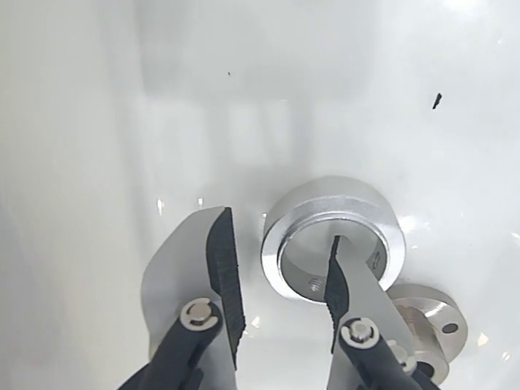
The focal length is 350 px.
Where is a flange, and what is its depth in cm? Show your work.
Location: (319, 210)
Edge pixels: (261, 252), (398, 224)
Span in pixels = √((398 − 261)² + (252 − 224)²) = 140 px
Real span ≈ 4.8 cm
Distance from the camera = focal length × real span / span in pixels = 350 × 4.8 / 140 = 12.0 cm
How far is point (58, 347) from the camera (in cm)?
16.5
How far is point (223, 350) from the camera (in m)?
0.09
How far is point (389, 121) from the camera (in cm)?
10.7
